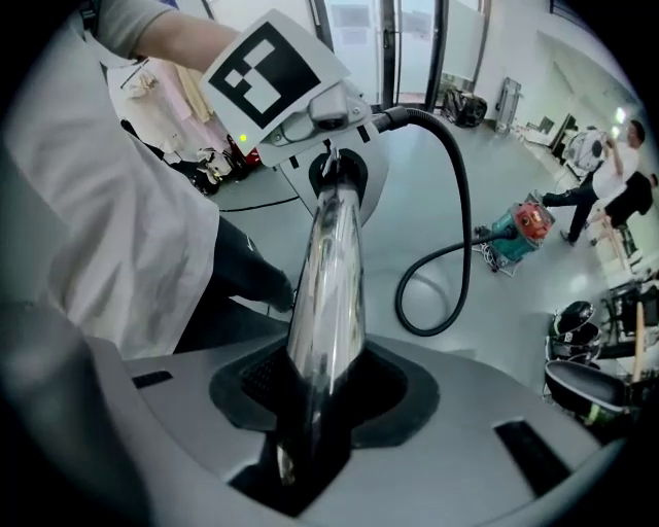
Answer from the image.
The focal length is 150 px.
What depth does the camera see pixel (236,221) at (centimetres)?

The depth is 130.5 cm.

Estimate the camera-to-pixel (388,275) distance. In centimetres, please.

Roughly 91.4 cm from the viewpoint.

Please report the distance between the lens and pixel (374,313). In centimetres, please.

Roughly 84.3 cm from the viewpoint.

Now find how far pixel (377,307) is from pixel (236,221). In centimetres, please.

Straight line: 135.9 cm.

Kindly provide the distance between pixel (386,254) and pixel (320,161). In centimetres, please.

It comes to 92.7 cm.

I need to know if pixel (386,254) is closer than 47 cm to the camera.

No.

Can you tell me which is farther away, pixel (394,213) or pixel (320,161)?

Pixel (394,213), it's more distant.

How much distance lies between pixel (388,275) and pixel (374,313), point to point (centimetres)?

24.9 cm

